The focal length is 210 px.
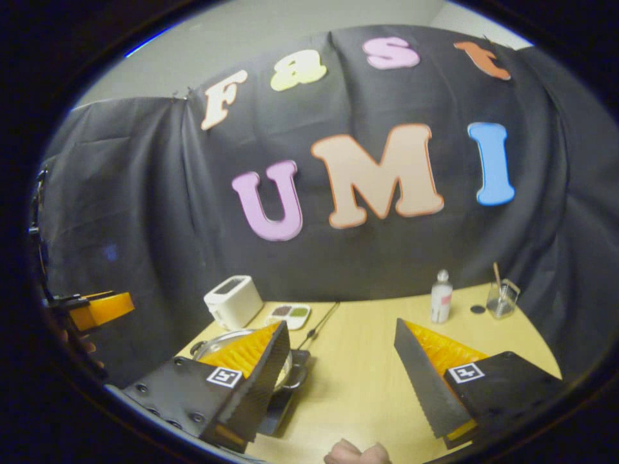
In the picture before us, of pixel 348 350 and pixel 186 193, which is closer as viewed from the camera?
pixel 348 350

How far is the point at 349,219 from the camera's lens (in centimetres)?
64.8

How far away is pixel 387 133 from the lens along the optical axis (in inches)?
20.68

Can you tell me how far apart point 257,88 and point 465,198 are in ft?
2.900

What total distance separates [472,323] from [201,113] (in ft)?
4.314

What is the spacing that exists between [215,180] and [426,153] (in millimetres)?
729

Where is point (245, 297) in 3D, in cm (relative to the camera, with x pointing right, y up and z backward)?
(-24.9, -27.7, -72.9)

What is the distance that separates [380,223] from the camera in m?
0.618

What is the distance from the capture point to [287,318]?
0.685m

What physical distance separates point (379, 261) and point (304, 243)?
0.269 m

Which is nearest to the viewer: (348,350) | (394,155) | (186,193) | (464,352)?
(464,352)

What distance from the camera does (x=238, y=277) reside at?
787 mm

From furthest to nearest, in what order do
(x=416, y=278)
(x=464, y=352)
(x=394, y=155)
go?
(x=416, y=278)
(x=394, y=155)
(x=464, y=352)

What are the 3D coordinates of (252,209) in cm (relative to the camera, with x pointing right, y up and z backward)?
(-21.2, 9.3, -74.2)

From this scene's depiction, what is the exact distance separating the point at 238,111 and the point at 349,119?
0.444 m

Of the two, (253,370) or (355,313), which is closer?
(253,370)

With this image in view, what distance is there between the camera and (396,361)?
0.398 m

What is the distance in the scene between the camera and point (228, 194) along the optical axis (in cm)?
72.3

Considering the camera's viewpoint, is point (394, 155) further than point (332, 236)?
No

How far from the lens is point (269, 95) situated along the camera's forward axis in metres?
0.610

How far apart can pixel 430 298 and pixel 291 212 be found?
60.5 centimetres

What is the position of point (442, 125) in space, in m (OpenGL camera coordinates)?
(0.385, 0.375, -0.455)

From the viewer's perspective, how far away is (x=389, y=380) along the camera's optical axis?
340 millimetres
